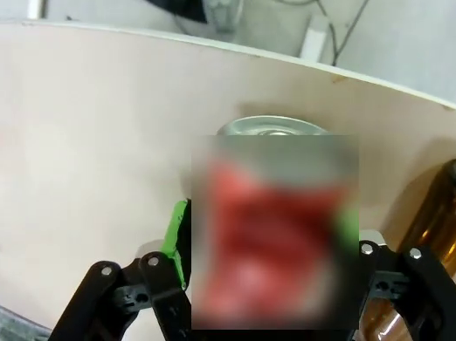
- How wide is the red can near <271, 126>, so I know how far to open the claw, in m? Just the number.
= 0.041
